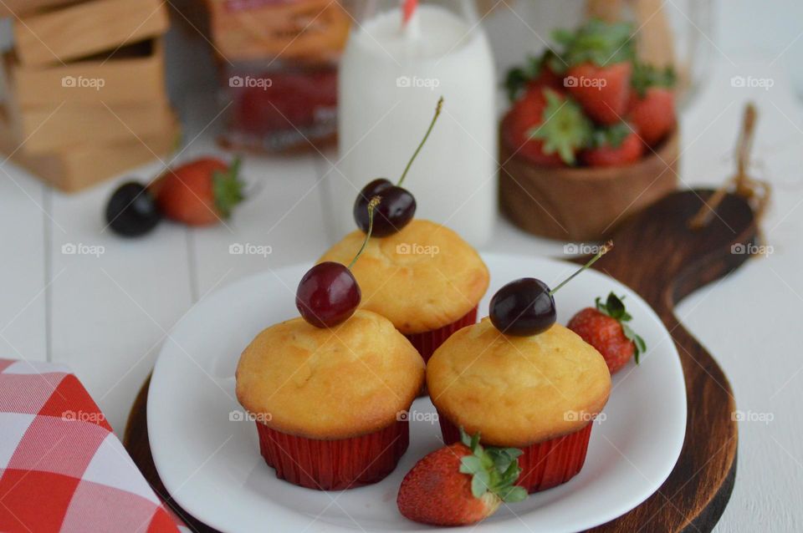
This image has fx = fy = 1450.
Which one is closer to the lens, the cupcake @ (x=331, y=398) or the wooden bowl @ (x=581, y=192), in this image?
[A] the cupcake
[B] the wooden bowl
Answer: [A]
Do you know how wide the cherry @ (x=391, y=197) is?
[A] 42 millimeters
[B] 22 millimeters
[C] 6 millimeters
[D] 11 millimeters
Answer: [B]
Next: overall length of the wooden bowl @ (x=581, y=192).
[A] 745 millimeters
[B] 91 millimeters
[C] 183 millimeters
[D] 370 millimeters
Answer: [B]
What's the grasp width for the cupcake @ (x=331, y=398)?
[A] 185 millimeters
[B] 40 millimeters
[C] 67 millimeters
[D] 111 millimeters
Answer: [C]
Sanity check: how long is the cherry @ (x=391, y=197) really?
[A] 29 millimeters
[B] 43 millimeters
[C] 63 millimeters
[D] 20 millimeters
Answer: [C]
